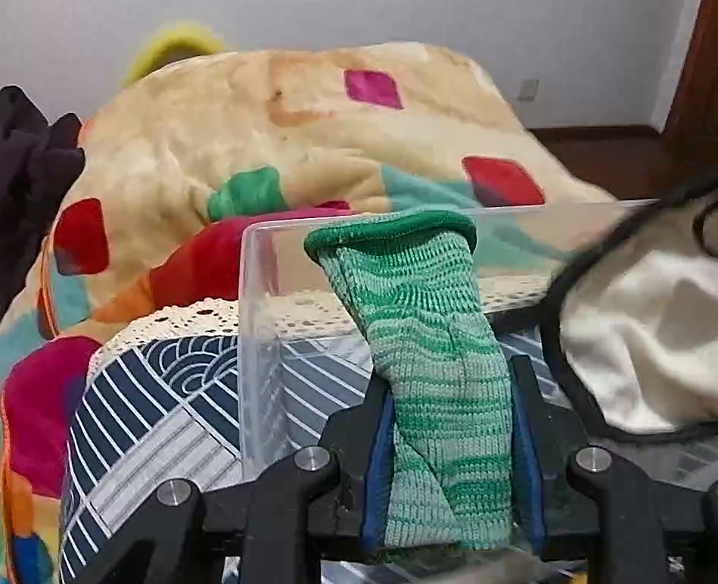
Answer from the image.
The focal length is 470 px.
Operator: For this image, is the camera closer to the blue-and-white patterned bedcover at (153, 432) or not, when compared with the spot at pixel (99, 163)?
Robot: Yes
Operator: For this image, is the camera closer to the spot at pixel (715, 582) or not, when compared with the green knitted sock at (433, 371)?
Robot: Yes
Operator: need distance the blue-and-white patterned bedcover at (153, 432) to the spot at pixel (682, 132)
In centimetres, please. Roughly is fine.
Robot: 234
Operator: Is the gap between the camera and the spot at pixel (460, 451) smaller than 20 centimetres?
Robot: Yes
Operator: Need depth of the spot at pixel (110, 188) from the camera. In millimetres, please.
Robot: 491
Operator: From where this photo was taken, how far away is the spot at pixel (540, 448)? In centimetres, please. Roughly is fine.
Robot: 8
